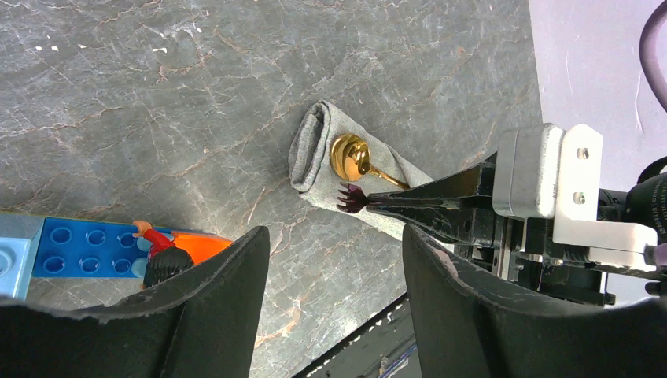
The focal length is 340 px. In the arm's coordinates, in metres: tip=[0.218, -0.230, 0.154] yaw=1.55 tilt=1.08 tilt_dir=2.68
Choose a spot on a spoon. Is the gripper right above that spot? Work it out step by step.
Spoon: at (351, 153)
Where the gripper would land: (220, 221)
Offset right in the image ≈ 0.103 m
Offset up in the image ≈ 0.057 m
Image right, in the arm's axes = (cos(yaw), sin(yaw)) = (cos(1.55), sin(1.55)) = (0.021, 1.000)
Image up, in the arm's axes = (-sin(yaw), cos(yaw)) = (-1.000, 0.021)
Move = offset right × image right + offset up × image up = 0.103 × (0.021, 1.000) + 0.057 × (-1.000, 0.021) = (-0.055, 0.104) m
Goal = tip + move = (0.218, -0.230) + (-0.055, 0.104) = (0.163, -0.126) m
Length of the move = √((-0.055)² + 0.104²) = 0.118 m
Lined up (within 0.02 m)? 0.118 ≥ 0.02, so no
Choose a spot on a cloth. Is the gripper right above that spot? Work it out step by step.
Cloth: at (327, 122)
Where the gripper would land: (220, 221)
Offset right in the image ≈ 0.080 m
Offset up in the image ≈ 0.082 m
Image right, in the arm's axes = (cos(yaw), sin(yaw)) = (cos(1.55), sin(1.55)) = (0.021, 1.000)
Image up, in the arm's axes = (-sin(yaw), cos(yaw)) = (-1.000, 0.021)
Move = offset right × image right + offset up × image up = 0.080 × (0.021, 1.000) + 0.082 × (-1.000, 0.021) = (-0.080, 0.082) m
Goal = tip + move = (0.218, -0.230) + (-0.080, 0.082) = (0.138, -0.148) m
Length of the move = √((-0.080)² + 0.082²) = 0.115 m
Lined up (within 0.02 m)? 0.115 ≥ 0.02, so no
